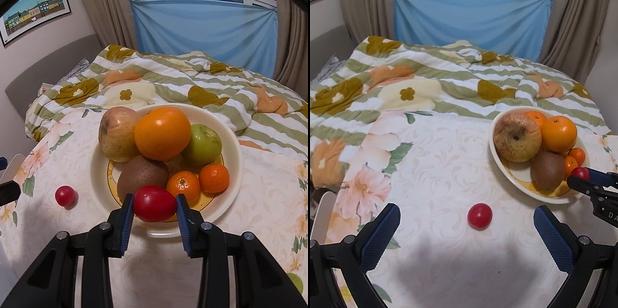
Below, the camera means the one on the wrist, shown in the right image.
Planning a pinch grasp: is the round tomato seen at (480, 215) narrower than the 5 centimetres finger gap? yes
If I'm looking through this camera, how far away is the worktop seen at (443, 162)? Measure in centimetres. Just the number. 24.9
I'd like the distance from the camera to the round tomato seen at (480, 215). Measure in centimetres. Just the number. 18.2
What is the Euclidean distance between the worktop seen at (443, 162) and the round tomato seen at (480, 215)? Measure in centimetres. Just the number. 10.6
